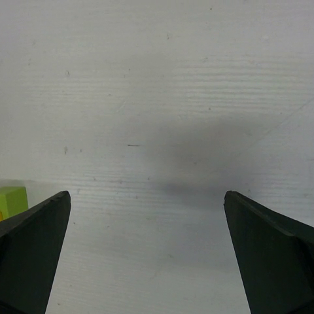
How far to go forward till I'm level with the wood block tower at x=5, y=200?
33mm.

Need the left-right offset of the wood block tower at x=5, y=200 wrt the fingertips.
Left 125mm.

